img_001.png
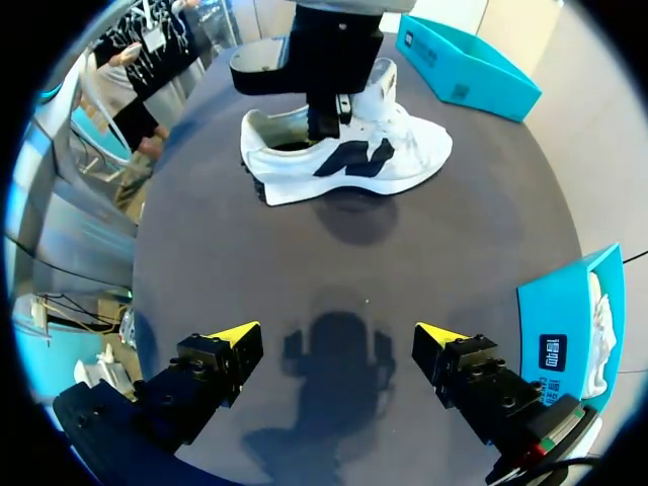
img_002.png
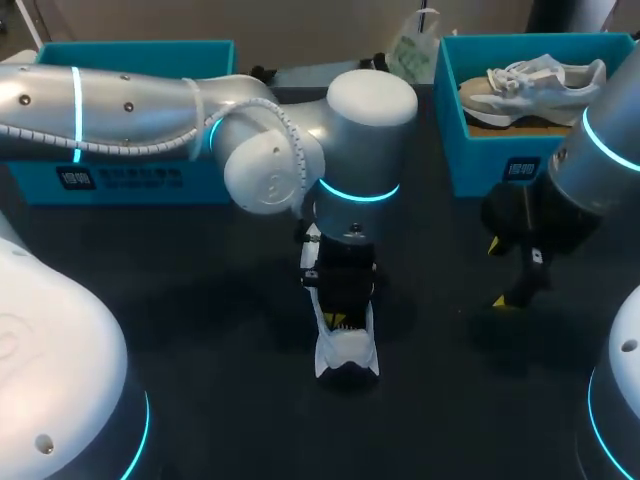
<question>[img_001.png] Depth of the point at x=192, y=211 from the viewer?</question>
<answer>0.278 metres</answer>
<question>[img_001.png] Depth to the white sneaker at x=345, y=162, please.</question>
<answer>0.225 metres</answer>
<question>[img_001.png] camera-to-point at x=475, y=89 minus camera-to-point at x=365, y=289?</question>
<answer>0.047 metres</answer>
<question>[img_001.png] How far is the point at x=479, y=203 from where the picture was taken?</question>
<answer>0.282 metres</answer>
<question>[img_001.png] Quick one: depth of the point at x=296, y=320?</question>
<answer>0.239 metres</answer>
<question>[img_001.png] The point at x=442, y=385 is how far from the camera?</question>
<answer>0.071 metres</answer>
